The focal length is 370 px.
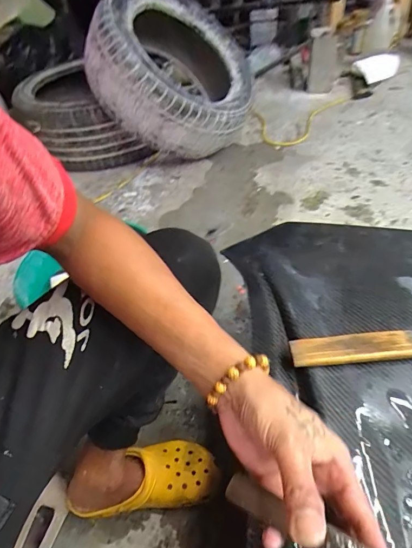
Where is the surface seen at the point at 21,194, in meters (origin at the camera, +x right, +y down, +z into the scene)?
(-0.141, -0.060, 0.281)

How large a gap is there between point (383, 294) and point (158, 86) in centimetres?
96.2

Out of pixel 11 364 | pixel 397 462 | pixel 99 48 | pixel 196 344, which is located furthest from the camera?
pixel 99 48

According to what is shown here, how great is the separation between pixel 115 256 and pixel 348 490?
278 mm

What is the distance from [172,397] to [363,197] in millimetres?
859

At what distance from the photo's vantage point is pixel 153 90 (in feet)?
3.801

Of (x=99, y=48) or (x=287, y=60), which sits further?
(x=287, y=60)

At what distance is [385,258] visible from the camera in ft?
1.823

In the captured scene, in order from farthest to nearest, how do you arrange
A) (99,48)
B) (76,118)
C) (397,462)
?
(76,118) > (99,48) > (397,462)

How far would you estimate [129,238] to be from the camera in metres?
0.373

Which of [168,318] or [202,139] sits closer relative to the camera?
[168,318]

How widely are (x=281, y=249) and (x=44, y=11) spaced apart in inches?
83.43

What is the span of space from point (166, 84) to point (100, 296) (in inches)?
39.04

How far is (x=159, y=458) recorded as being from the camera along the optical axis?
62.5 cm

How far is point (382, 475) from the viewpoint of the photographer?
347 mm

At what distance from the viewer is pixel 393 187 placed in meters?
1.213

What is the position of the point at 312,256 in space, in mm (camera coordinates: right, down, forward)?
(170, -27, 592)

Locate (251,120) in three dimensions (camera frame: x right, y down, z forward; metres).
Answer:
(0.191, -0.646, 1.583)

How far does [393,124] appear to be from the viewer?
1484 mm

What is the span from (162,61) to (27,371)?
1.452 metres

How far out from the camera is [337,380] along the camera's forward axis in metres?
0.425

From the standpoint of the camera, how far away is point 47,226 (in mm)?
315

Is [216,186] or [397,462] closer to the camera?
[397,462]
